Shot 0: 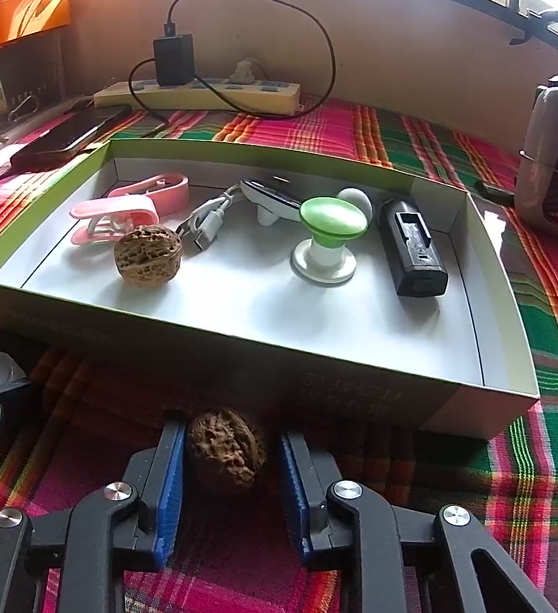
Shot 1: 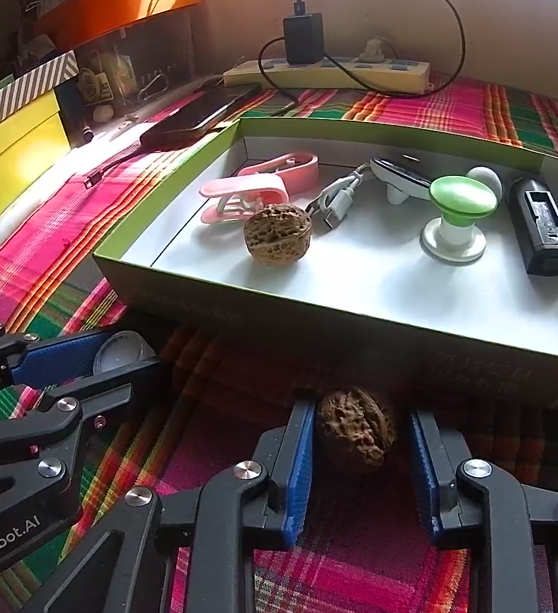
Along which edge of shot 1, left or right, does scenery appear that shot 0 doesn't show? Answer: left
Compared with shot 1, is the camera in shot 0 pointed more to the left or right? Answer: right
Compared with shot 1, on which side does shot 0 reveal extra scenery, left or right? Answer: right
